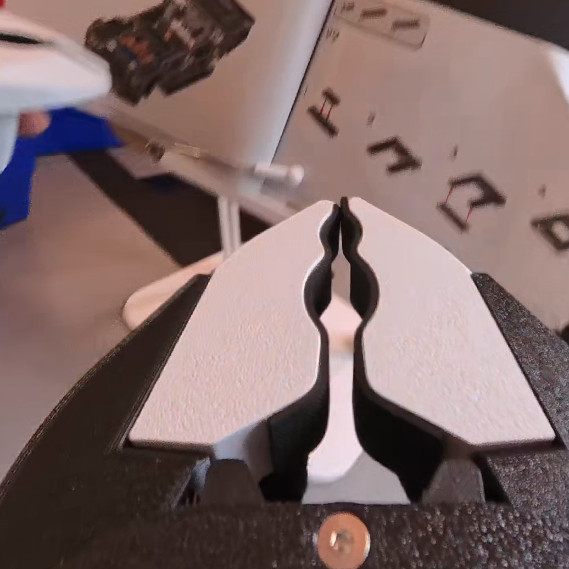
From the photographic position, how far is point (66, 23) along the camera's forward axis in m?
0.262

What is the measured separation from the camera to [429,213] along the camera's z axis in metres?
0.229

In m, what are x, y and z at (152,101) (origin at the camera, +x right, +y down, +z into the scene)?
(-0.075, -0.112, 0.266)

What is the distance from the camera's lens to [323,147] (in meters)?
0.242

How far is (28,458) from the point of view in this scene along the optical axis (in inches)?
2.79

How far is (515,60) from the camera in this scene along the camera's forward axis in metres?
0.189

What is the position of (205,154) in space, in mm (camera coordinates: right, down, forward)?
(-44, -80, 262)

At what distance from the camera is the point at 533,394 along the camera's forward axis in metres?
0.068

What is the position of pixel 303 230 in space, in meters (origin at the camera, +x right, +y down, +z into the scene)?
(0.006, -0.015, 0.110)

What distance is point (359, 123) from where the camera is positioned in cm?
22.9

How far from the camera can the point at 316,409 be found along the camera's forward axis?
7.3cm

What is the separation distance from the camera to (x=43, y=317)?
371mm
